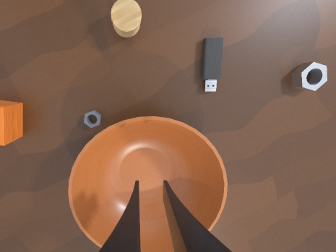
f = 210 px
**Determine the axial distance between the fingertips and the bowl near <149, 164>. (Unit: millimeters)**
76 millimeters.

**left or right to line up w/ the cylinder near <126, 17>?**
Left.

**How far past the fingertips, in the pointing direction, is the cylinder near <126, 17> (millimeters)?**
48 millimeters.

